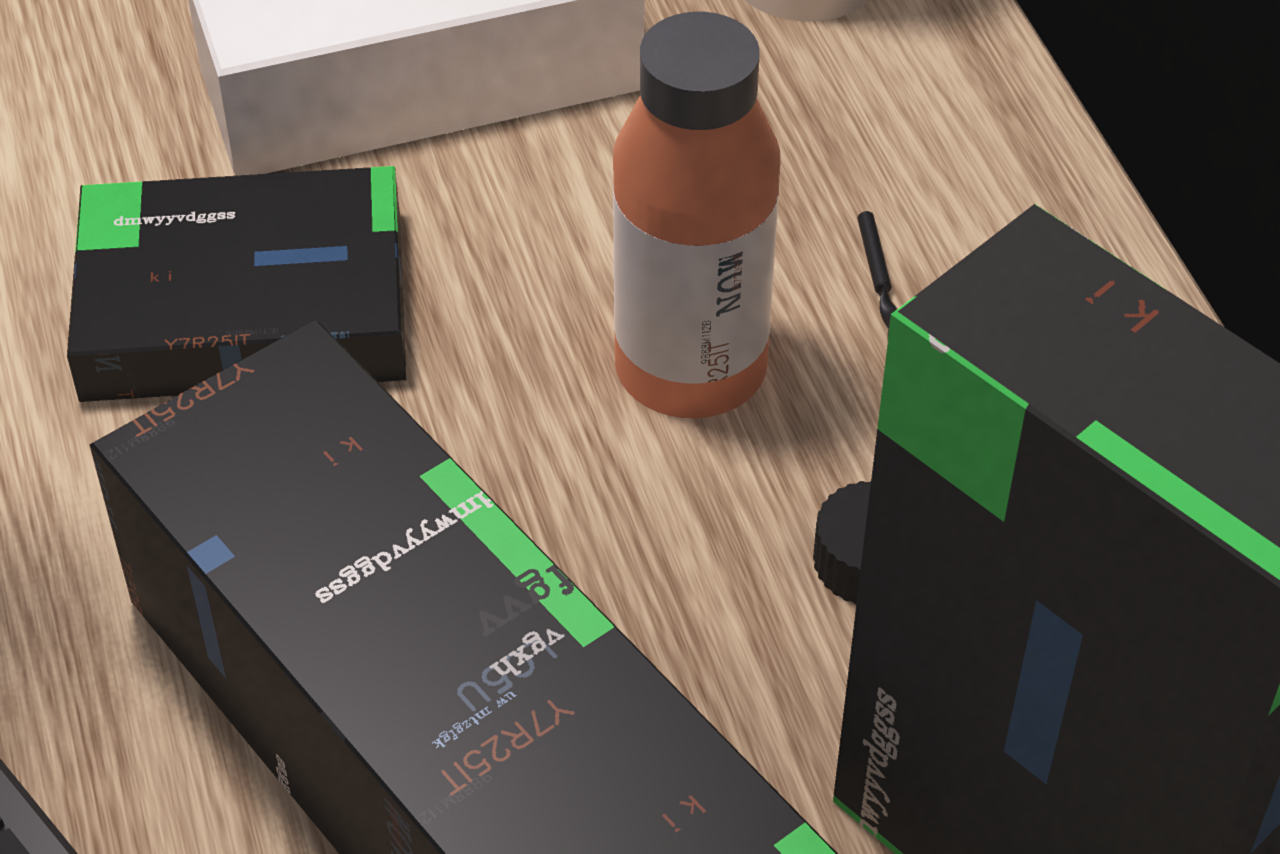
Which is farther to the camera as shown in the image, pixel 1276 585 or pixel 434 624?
pixel 434 624

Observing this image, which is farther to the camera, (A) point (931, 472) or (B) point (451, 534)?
(B) point (451, 534)

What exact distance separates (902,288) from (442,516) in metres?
0.20

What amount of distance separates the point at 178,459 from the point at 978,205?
272 millimetres

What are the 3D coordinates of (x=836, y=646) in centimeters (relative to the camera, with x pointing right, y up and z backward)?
(5.1, -5.7, -63.6)

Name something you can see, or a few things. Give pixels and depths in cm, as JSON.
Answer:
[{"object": "bottle", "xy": [695, 221], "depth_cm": 62.6}, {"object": "box", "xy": [231, 276], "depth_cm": 69.2}]

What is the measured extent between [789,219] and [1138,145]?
750mm

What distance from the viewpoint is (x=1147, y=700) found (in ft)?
1.56

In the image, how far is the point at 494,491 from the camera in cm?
66.9

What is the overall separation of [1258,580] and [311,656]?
0.727ft

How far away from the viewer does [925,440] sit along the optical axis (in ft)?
1.59

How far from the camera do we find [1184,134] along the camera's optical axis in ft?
4.51

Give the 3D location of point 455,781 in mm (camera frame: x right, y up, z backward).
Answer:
(-40, -77, -531)

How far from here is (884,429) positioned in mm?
493

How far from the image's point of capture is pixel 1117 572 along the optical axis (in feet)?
1.51

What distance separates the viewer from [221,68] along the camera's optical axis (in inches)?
28.05

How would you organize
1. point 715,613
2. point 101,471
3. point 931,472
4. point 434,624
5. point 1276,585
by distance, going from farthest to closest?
point 715,613, point 101,471, point 434,624, point 931,472, point 1276,585

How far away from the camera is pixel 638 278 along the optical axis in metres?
0.65
